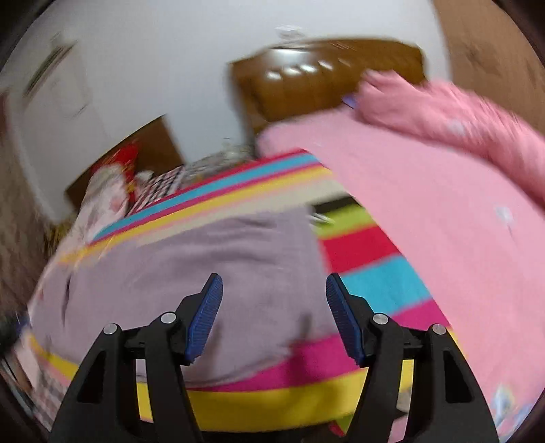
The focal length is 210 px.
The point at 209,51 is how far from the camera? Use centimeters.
The depth is 114.3 centimeters.
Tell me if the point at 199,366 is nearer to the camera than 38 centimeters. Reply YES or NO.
YES
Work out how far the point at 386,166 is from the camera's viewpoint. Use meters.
It's 0.554 meters away.
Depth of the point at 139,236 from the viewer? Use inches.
Its depth is about 17.8 inches.
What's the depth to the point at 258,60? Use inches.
About 46.6 inches.
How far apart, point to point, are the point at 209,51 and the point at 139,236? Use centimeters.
Just about 152.5 centimeters.
